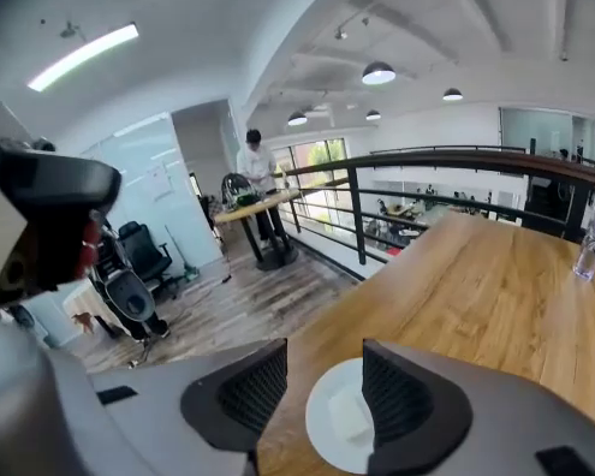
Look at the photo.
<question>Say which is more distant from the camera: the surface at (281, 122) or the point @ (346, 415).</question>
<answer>The surface at (281, 122)</answer>
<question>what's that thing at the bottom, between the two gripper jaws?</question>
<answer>a white plate with something pale on it</answer>
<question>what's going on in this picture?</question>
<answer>a gripper is held over a wooden table on an upper floor of a bright office, with a person standing at another table in the background.</answer>
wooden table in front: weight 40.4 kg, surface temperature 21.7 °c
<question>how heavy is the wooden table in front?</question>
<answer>the wooden table in front weighs 40.4 kg.</answer>
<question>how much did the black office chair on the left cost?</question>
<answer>can't tell from the photo</answer>
